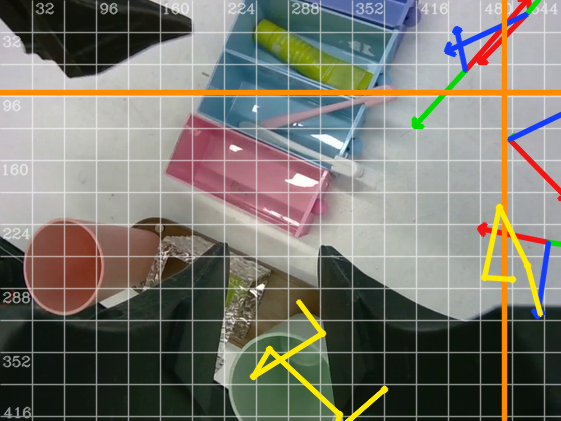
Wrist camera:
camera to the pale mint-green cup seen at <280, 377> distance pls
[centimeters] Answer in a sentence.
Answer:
Its depth is about 34.1 cm.
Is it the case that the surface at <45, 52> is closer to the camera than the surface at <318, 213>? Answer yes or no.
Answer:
Yes.
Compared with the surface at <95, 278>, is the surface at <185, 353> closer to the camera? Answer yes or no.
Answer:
Yes.
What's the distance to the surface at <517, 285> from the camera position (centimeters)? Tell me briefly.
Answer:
Around 36.4 cm.
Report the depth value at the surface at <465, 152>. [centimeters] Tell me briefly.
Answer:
38.1 cm or so.
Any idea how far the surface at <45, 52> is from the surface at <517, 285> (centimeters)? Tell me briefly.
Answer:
Somewhere around 46.2 cm.
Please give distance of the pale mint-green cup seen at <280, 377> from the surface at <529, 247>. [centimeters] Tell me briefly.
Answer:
About 29.5 cm apart.
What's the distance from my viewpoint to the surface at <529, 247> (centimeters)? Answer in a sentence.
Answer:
The camera is 36.3 cm from the surface at <529, 247>.
